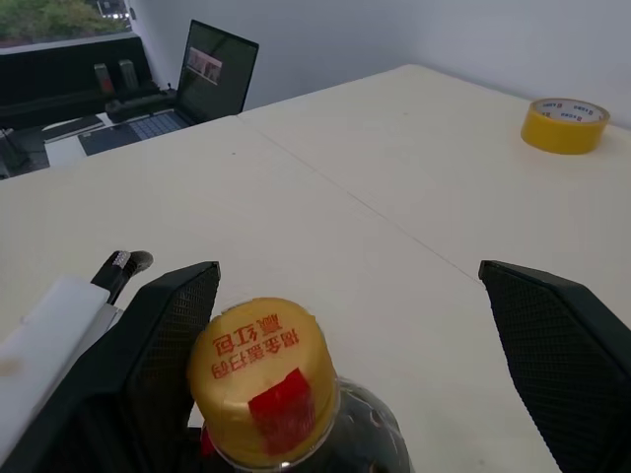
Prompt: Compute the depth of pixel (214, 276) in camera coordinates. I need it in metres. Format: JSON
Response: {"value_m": 0.09}

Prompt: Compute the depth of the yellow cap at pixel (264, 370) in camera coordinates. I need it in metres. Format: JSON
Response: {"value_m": 0.07}

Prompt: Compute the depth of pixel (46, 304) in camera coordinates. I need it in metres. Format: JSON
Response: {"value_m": 0.11}

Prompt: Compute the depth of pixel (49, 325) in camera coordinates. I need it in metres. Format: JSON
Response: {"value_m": 0.11}

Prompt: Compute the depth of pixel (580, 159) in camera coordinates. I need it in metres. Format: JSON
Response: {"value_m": 0.48}

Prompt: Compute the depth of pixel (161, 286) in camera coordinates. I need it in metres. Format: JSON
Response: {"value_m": 0.07}

